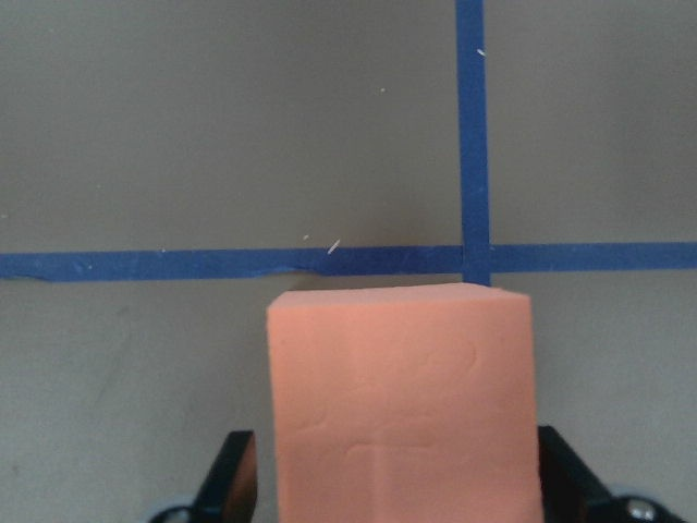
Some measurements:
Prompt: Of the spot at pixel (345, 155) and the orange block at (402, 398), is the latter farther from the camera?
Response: no

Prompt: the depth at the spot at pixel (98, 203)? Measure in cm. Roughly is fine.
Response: 17 cm

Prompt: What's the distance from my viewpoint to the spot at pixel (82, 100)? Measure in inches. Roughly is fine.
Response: 7 in

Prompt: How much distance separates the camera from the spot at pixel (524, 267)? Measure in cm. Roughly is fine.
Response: 18 cm

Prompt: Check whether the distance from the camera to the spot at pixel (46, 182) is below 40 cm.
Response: yes

